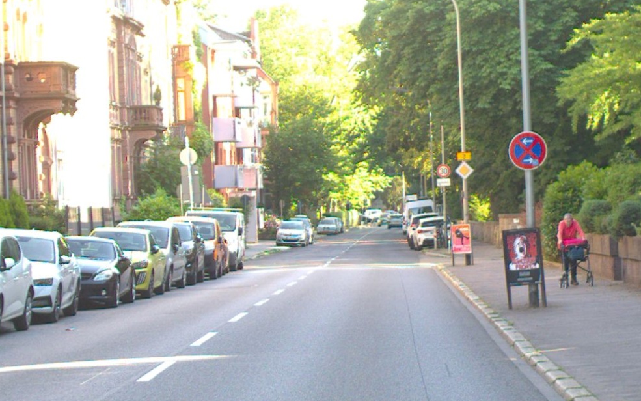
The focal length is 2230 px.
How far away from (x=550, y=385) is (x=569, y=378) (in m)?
0.65

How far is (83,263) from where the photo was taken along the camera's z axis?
37390 mm

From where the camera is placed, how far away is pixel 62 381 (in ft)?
69.9

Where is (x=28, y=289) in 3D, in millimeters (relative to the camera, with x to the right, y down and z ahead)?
(-4178, 1261, 31820)

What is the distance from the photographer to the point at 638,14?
78718mm

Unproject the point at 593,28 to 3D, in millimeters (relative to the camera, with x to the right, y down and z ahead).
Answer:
(9639, -6015, 79144)

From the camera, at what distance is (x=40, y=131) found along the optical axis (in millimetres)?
62563

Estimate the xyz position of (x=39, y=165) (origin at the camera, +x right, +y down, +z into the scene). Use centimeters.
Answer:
(-787, -98, 6241)

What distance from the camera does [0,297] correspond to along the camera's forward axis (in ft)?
91.3

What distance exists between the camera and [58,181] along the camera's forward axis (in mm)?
65414

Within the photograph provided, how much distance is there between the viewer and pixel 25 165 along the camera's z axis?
201 ft

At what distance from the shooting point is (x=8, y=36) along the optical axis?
5435cm

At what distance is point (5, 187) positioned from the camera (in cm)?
5098
